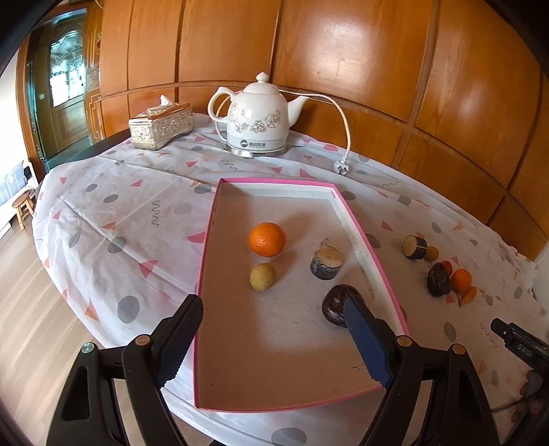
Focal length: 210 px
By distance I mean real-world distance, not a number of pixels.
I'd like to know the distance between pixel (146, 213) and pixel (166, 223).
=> Approximately 4.9 centimeters.
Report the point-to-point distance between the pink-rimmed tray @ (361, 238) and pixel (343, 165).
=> Approximately 23.8 centimeters.
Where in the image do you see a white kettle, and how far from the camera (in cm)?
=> (256, 117), 39.1 centimeters
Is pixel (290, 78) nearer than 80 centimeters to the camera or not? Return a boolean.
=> True
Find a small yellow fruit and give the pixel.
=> (263, 277)
